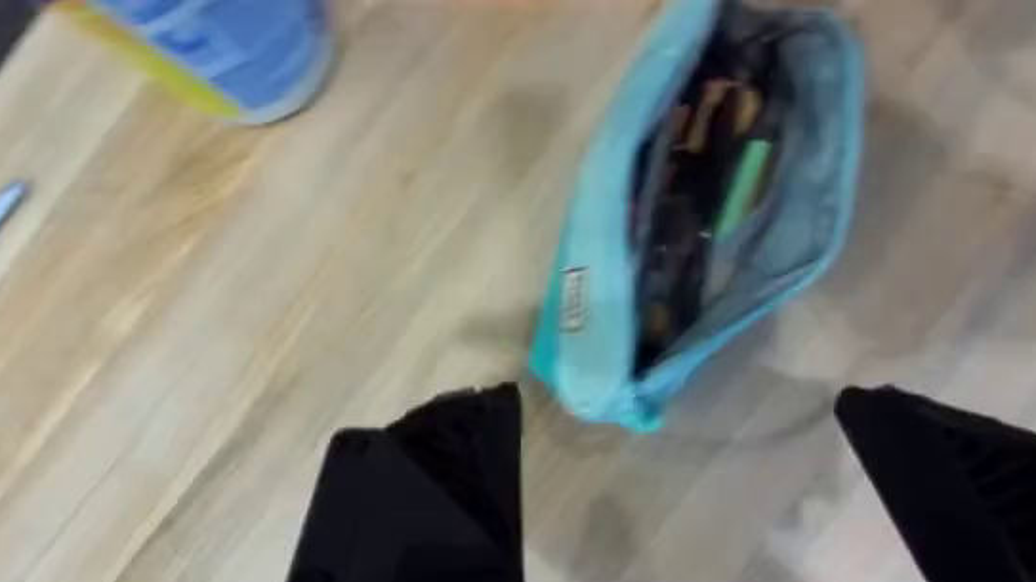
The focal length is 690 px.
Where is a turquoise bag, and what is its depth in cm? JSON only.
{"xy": [788, 241], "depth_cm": 31.9}
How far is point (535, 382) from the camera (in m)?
0.396
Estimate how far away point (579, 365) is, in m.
0.345
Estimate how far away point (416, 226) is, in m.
0.408
